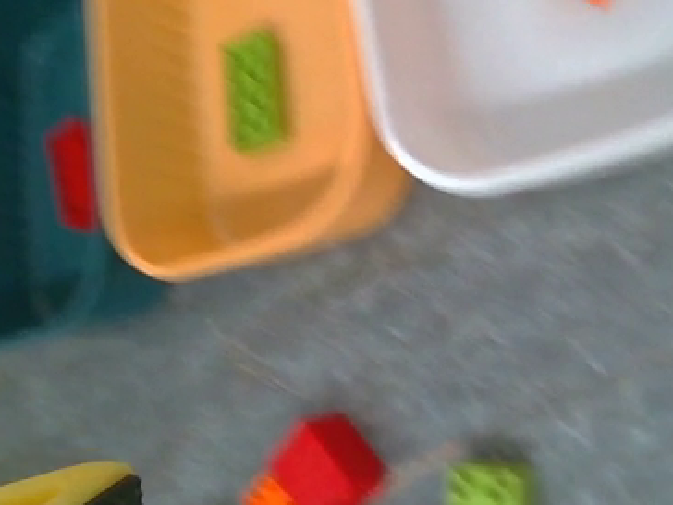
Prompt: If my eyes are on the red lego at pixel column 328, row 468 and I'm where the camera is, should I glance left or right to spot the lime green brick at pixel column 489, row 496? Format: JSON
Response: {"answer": "right"}

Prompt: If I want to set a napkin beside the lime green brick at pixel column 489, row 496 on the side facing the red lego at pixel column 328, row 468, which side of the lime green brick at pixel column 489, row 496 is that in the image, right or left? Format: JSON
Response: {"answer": "left"}

